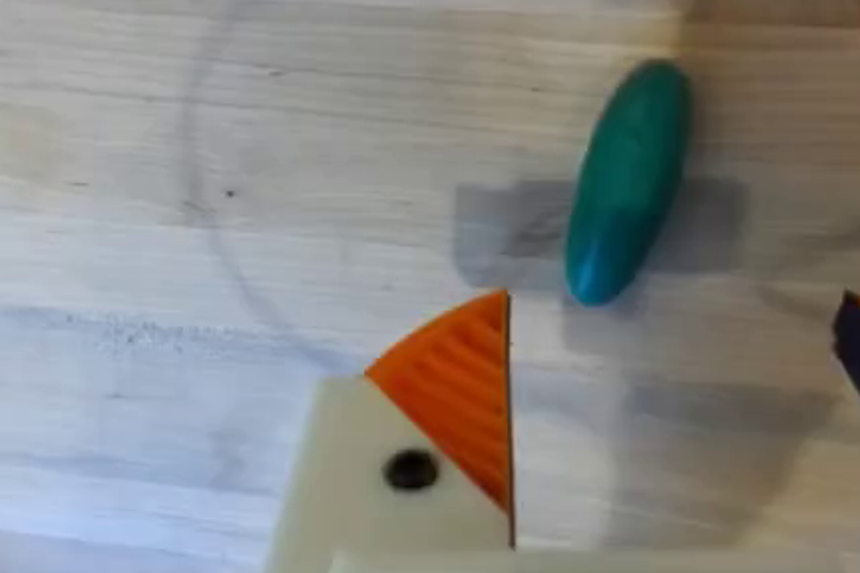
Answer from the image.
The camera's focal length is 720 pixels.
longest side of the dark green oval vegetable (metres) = 0.090
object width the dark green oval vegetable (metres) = 0.033
